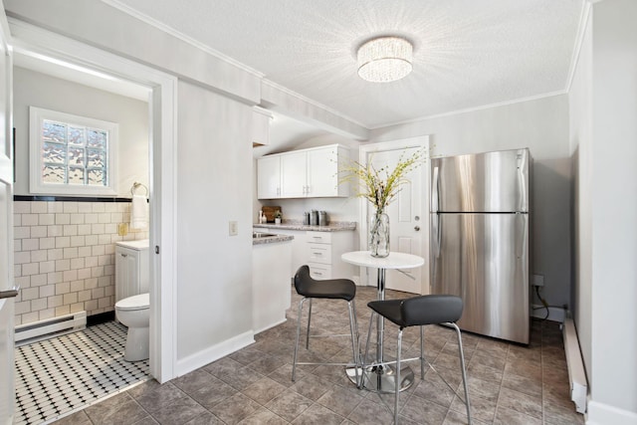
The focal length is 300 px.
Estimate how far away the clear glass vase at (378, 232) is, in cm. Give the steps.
Edge pixels: (380, 212), (380, 257)
True span ≈ 34.2 cm
Span in the image = 257 - 212 = 45 px
Depth = focal length · true span / span in the image = 300 · 34.2 / 45 = 228.0 cm
